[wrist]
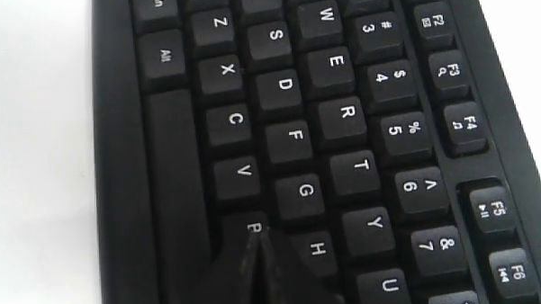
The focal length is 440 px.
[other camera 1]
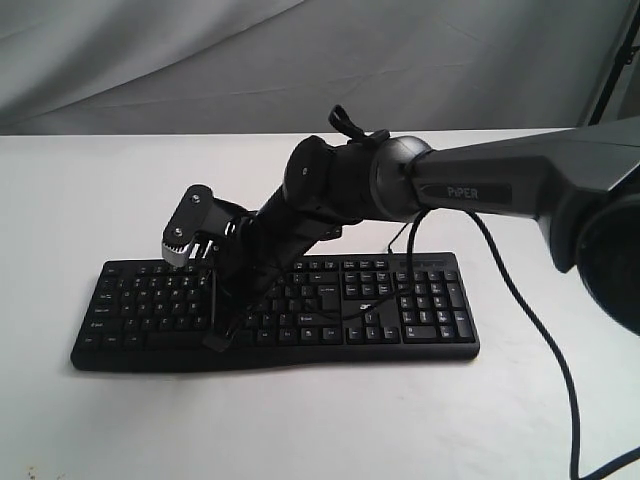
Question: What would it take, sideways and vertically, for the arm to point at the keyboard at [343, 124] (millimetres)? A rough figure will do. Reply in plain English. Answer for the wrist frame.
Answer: Jog 29 mm right and 33 mm up.

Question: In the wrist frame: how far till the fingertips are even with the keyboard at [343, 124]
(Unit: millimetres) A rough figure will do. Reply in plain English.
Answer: The keyboard at [343, 124]: 40 mm.

